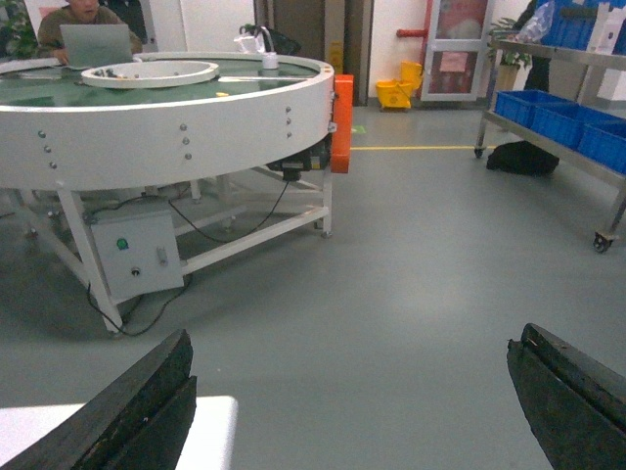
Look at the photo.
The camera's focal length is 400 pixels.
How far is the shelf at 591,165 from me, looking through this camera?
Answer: Approx. 2105 mm.
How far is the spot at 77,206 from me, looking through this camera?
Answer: Approx. 1225 mm.
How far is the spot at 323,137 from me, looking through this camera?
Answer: Approx. 1680 mm.
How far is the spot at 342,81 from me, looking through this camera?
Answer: Approx. 1746 mm.
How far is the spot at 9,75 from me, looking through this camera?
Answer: Approx. 1804 mm.
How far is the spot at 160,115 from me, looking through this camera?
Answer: Approx. 1147 mm.
